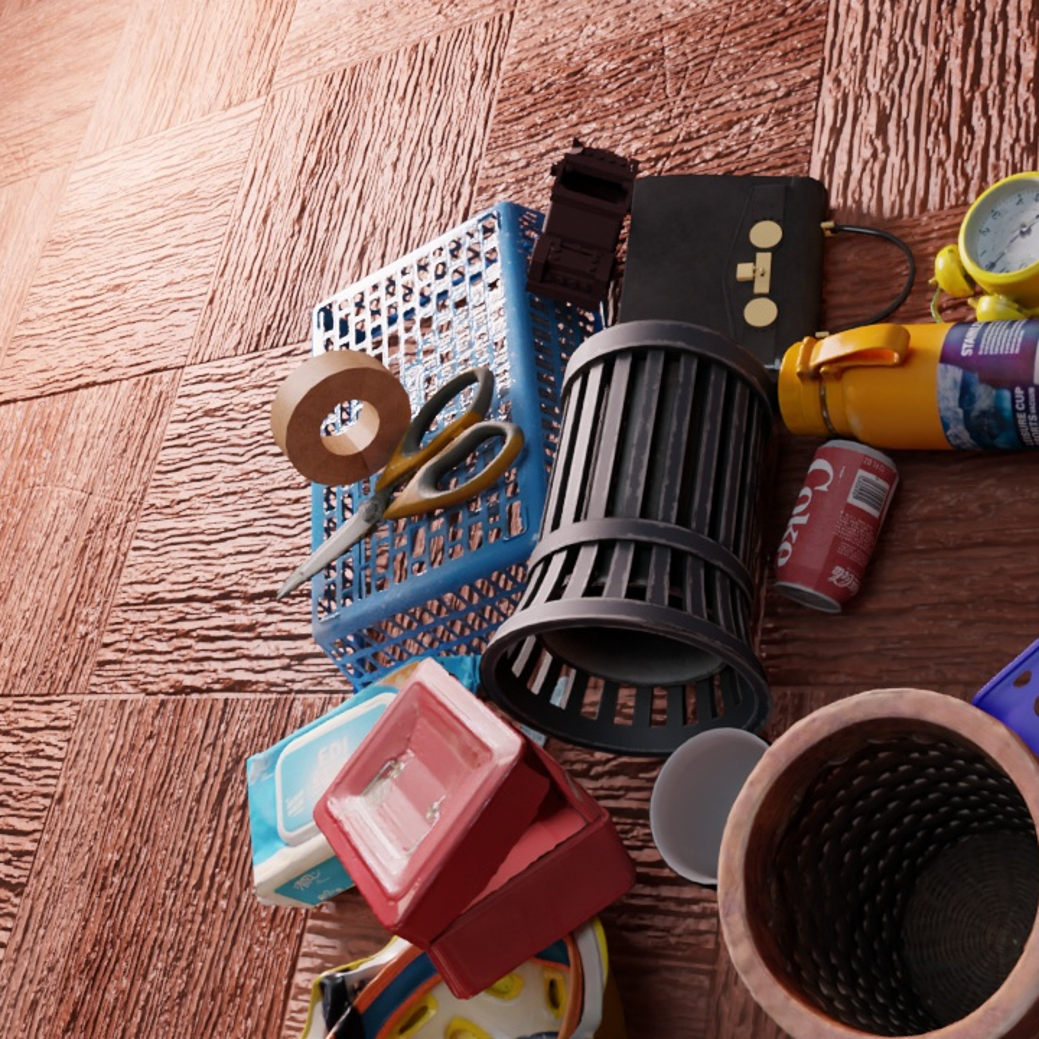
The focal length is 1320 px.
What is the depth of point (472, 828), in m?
0.704
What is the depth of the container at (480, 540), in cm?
99.6
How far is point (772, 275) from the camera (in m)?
0.880
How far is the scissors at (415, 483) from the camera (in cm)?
91.4
